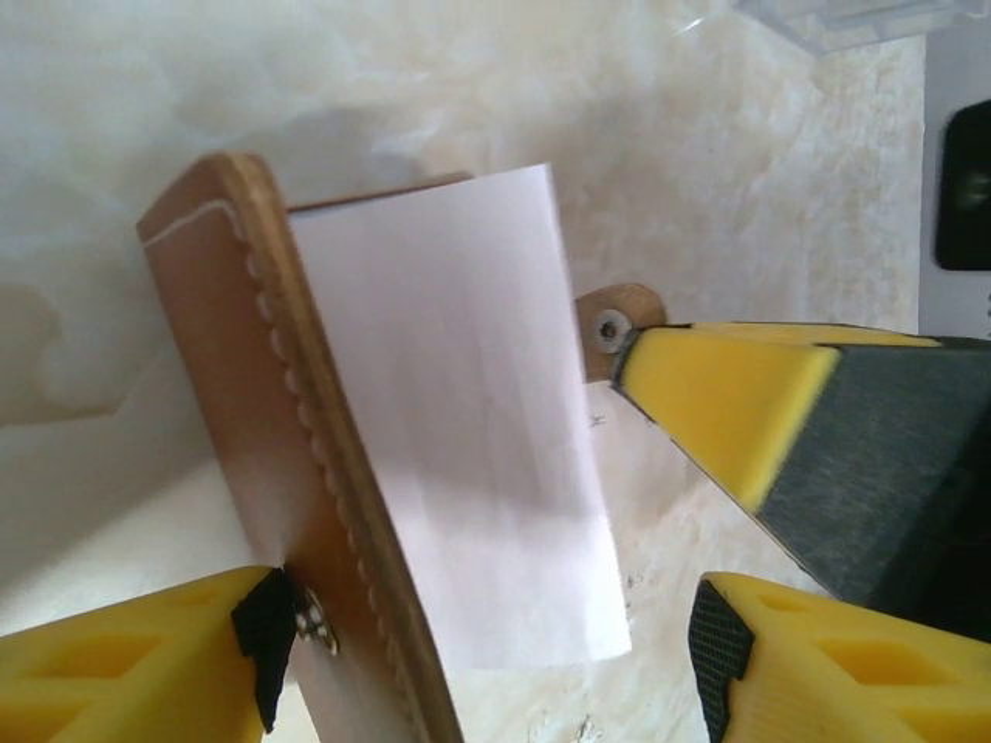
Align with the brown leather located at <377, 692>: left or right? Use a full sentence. Relative to my fingers, the brown leather located at <377, 692> is on my left.
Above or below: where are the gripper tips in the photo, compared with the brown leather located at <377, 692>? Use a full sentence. In the photo, the gripper tips are above the brown leather located at <377, 692>.
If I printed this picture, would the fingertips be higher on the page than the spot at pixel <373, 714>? Yes.
